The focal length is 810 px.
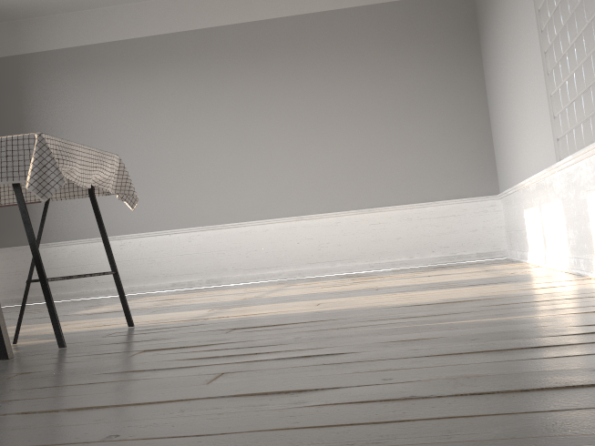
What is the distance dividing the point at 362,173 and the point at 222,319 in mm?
4509

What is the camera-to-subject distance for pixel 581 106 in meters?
3.61

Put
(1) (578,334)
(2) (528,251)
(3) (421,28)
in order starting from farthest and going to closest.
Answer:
(3) (421,28) → (2) (528,251) → (1) (578,334)

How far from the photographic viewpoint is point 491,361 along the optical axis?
1.67m

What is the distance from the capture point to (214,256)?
8.07m

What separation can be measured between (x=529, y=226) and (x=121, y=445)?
5.12 metres

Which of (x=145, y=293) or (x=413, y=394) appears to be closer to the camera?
(x=413, y=394)

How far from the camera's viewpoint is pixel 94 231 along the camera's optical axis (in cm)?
827

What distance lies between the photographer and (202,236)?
8.09 metres

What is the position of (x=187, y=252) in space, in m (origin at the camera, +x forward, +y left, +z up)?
(8.12, 1.10, -0.29)

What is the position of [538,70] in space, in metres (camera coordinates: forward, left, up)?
(4.74, -1.43, 0.91)

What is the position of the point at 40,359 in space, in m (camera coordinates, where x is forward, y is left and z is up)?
(2.64, 0.83, -0.44)

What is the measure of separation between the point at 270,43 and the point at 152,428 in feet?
23.1

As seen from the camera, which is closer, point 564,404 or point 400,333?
point 564,404

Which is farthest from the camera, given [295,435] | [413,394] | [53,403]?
[53,403]

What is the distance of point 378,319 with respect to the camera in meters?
2.83

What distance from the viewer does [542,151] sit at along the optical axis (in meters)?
4.99

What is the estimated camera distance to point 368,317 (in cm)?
293

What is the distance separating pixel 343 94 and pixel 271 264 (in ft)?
5.99

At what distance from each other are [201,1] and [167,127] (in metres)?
1.36

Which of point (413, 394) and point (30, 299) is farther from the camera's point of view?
point (30, 299)

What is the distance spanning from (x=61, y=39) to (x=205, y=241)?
2.65 metres

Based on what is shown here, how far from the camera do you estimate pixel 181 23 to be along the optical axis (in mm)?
8175
